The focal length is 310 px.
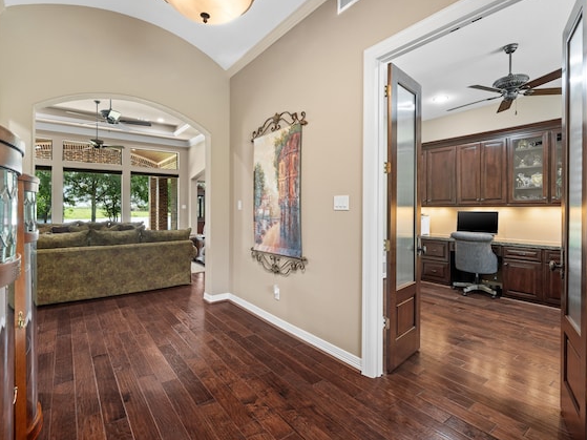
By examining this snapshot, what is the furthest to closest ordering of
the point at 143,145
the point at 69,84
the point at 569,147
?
the point at 143,145 > the point at 69,84 > the point at 569,147

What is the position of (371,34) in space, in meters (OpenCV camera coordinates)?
(0.59, -1.41, 2.31)

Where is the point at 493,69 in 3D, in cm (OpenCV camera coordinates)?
(255, -192, 387)

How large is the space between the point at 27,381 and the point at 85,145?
26.9 ft

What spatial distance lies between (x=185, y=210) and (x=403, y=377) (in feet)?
28.1

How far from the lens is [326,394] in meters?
2.07

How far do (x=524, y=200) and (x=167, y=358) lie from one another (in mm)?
5132

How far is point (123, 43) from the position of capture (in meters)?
3.55

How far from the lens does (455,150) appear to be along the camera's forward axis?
530cm

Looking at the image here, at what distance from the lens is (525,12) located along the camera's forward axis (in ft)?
8.97

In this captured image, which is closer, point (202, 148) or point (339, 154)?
point (339, 154)

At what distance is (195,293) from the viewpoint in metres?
4.58

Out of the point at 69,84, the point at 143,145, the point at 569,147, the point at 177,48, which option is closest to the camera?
the point at 569,147

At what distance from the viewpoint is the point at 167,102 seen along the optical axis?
384 centimetres

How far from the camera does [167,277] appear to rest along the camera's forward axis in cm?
479

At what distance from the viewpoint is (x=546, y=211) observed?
14.9ft

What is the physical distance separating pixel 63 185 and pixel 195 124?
5941mm

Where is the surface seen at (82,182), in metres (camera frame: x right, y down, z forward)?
(-5.67, -1.02, 8.30)

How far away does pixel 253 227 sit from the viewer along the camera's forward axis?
376 centimetres

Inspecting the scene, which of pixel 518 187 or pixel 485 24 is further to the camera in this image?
pixel 518 187

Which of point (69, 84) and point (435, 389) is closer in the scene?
point (435, 389)

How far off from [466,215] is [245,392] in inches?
186

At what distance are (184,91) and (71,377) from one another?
329 cm
